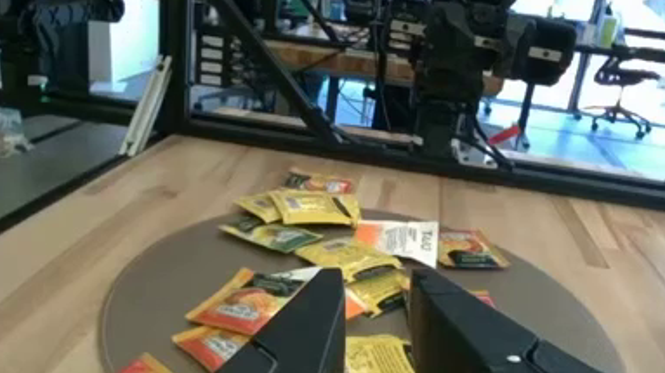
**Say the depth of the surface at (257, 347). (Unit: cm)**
Around 7.2 centimeters

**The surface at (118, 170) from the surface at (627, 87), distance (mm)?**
Around 4443 millimeters

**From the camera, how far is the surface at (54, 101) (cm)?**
Around 82.3 centimeters

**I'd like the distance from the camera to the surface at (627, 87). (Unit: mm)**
Around 4260 millimeters

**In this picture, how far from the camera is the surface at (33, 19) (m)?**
Around 0.770 meters

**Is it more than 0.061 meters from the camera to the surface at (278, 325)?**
Yes

